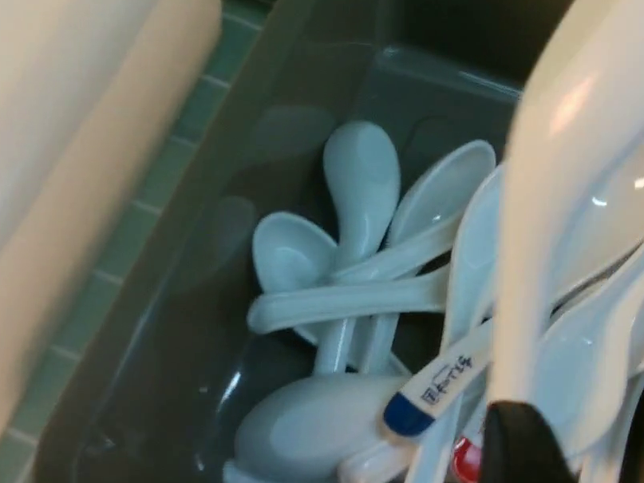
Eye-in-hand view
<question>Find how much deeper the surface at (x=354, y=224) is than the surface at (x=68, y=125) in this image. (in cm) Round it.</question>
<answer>9cm.</answer>
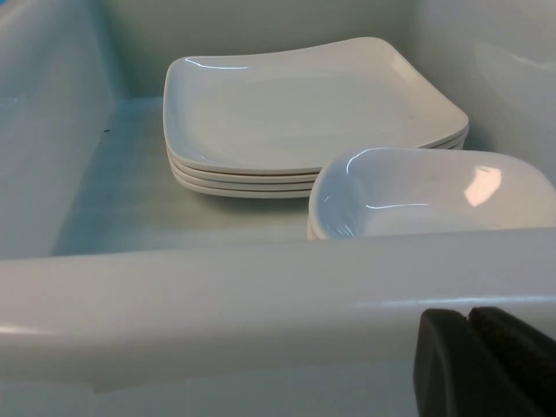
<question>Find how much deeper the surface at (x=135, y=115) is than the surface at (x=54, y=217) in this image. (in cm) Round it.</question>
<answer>16cm.</answer>
